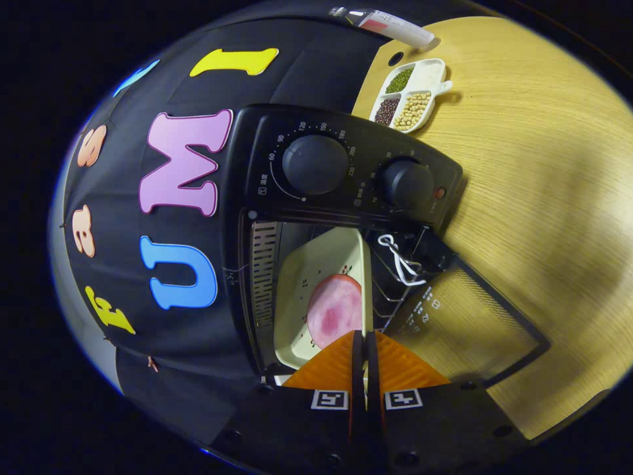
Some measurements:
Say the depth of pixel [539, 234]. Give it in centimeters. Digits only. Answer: 9.1
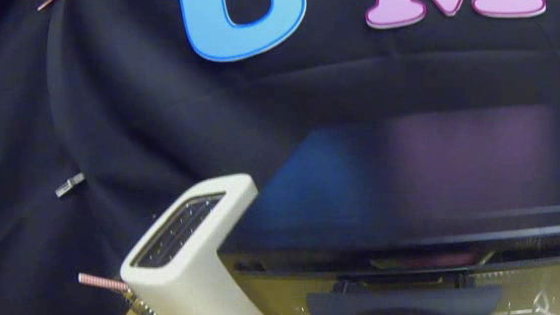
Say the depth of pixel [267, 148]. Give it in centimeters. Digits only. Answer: 80.8
